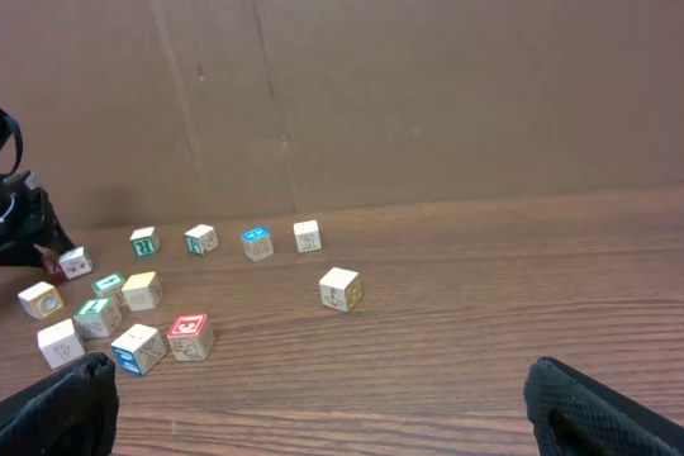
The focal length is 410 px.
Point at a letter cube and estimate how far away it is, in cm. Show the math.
Pixel: (138, 347)
Edge pixels: (120, 364), (158, 334)
Apparent span = √((158 − 120)² + (364 − 334)²) = 48 px
Real span ≈ 4.2 cm
Distance from the camera = focal length × real span / apparent span = 410 × 4.2 / 48 = 35.9 cm
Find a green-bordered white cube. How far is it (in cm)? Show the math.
Pixel: (96, 317)
Edge pixels: (89, 300), (107, 336)
Apparent span = √((107 − 89)² + (336 − 300)²) = 40 px
Real span ≈ 4.3 cm
Distance from the camera = focal length × real span / apparent span = 410 × 4.3 / 40 = 44.1 cm
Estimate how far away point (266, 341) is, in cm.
38.4
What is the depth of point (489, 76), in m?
0.528
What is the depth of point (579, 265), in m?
0.417
